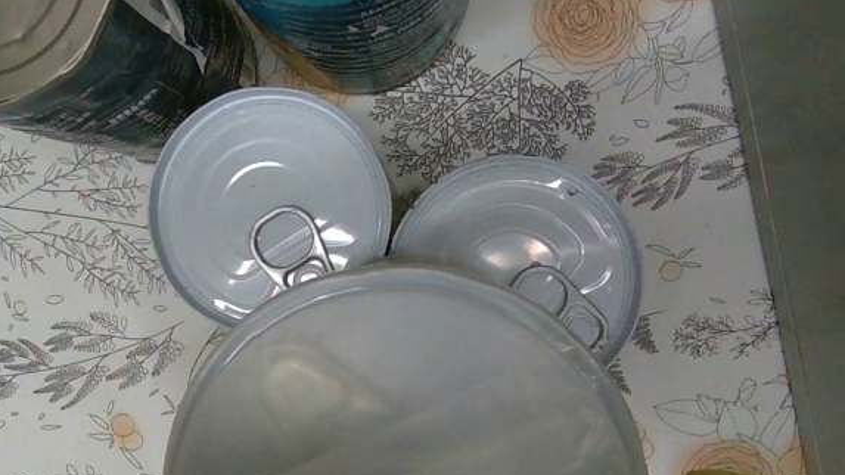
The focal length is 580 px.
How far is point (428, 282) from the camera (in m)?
0.084
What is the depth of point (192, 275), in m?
0.177
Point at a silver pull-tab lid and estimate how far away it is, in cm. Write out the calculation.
Pixel: (311, 264)
Edge pixels: (256, 259), (319, 234)
Size in the image = sqrt((319 - 256)^2 + (259 - 234)^2) = 68 px
Actual size ≈ 2.1 cm
Distance = focal length * actual size / size in the image = 580 * 2.1 / 68 = 17.9 cm
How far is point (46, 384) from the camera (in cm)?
25.0
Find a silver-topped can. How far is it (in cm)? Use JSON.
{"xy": [359, 14], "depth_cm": 14.8}
